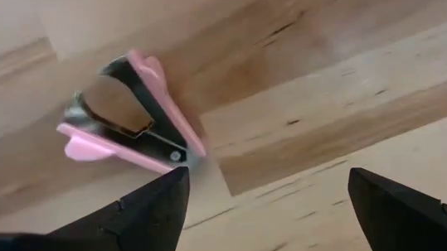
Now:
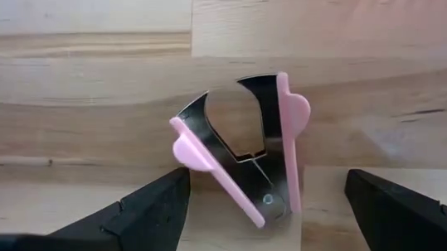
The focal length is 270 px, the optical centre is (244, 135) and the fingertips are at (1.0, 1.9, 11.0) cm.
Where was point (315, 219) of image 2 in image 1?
[226, 154]
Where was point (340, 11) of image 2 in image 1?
out of view
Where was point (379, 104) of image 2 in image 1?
[239, 39]
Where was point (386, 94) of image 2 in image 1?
[241, 27]
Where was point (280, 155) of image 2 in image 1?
[167, 117]
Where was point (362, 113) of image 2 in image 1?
[228, 52]
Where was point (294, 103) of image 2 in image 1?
[148, 74]
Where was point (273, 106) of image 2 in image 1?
[137, 81]
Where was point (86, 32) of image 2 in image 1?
out of view
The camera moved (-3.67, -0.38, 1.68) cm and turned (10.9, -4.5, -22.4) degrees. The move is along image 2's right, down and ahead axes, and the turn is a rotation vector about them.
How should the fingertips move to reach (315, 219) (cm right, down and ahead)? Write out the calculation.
In image 1: (226, 154)
Lens distortion: small
Corrected for the turn = (226, 154) rotated by (-10.9, 4.5, 22.4) degrees = (230, 201)
Parallax in x = 230 - 315 = -85 px
Pixels from centre = 230 - 244 = -14 px
Depth = (focal length * move right - pixels from centre * move ahead) / parallax = (270 * (-3.67) - (-14) * 1.68) / (-85) = (-990.9 - (-23.52)) / (-85) = -967.38 / (-85) = 11.4 cm
Right of the camera = (x - centre x) * depth / focal length = (315 - 244) * 11.4 / 270 = 3.0 cm
Down from the camera = (y - centre y) * depth / focal length = (219 - 135) * 11.4 / 270 = 3.5 cm
Offset = (right, down, depth) - fingertips = (3.0, 3.5, 11.4) - (1.0, 1.9, 11.0) = (2.0, 1.6, 0.4) cm
If I closed now, would that point be between the fingertips? maybe
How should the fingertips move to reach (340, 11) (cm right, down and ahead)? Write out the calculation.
In image 1: out of view, so can't triangulate
Depth ~ 11.1 cm
Right of the camera = (x - centre x) * depth / focal length = (340 - 244) * 11.1 / 270 = 3.9 cm
Down from the camera = (y - centre y) * depth / focal length = (11 - 135) * 11.1 / 270 = -5.1 cm
Offset = (right, down, depth) - fingertips = (3.9, -5.1, 11.1) - (1.0, 1.9, 11.0) = (2.9, -7.0, 0.1) cm
If I closed now, would that point be between the fingertips? no
